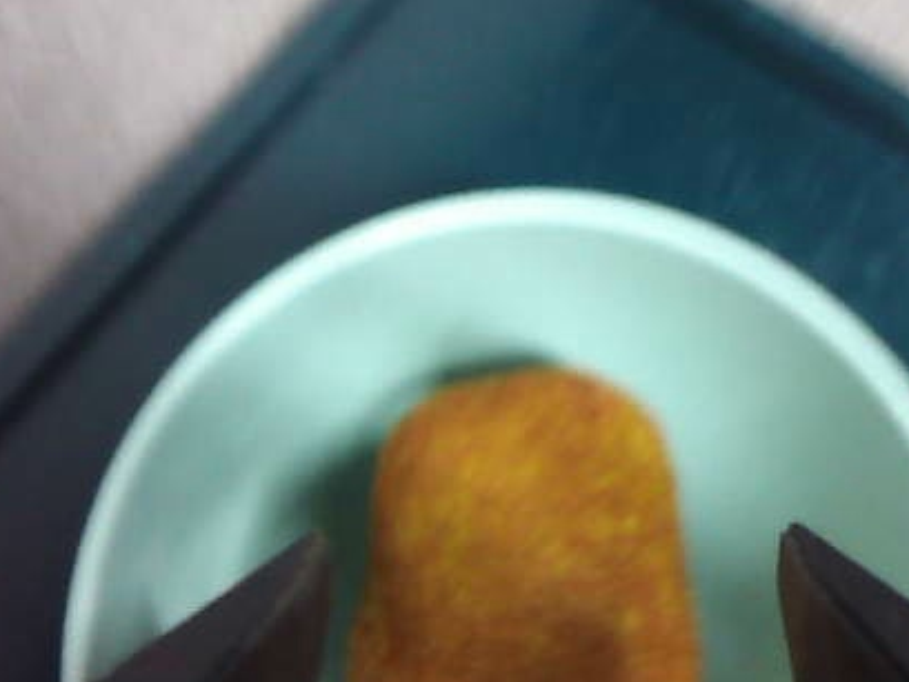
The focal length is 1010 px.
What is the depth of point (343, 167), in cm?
21.6
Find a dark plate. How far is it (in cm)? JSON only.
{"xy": [676, 94], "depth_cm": 23.3}
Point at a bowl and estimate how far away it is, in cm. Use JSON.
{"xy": [854, 427], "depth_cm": 15.4}
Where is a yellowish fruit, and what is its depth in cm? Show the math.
Location: (525, 627)
Edge pixels: (358, 603), (692, 603)
Apparent size = 692 - 358 = 334 px
True size ≈ 5.2 cm
Distance from the camera = focal length · true size / apparent size = 1010 · 5.2 / 334 = 15.7 cm
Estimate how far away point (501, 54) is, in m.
0.231
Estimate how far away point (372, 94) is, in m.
0.223
